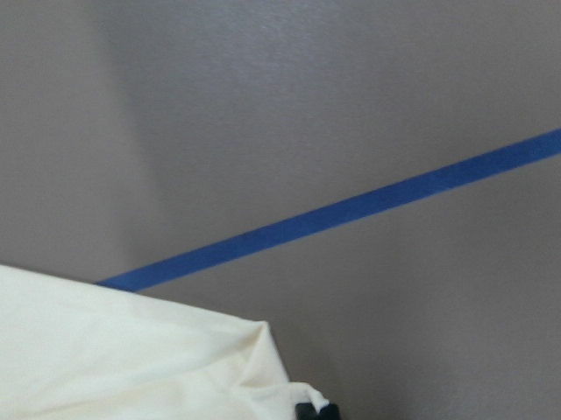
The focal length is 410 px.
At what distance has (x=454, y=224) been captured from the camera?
176 mm

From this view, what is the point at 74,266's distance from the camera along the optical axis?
0.636 feet

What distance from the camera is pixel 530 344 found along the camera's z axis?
174mm

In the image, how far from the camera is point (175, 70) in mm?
186

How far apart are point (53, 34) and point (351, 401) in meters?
0.220

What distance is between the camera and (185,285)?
0.189 m

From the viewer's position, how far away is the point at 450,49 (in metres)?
0.174

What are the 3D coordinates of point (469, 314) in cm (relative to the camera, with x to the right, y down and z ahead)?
(8.2, 4.6, 17.6)

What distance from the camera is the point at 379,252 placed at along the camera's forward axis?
17.9 cm

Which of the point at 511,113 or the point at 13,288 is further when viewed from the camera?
the point at 13,288

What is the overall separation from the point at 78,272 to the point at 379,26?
179mm

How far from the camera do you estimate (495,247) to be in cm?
17.4

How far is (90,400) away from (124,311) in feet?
0.150

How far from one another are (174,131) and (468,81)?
13.1 cm

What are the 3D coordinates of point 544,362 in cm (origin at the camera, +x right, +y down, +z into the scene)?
(11.3, 6.7, 17.4)

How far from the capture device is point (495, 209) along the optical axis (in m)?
0.174

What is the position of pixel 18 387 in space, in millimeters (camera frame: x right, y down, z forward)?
(-128, 87, 196)

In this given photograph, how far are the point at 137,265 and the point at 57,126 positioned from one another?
7.7 cm

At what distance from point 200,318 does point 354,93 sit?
0.123m

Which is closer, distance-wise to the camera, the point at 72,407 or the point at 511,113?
the point at 511,113
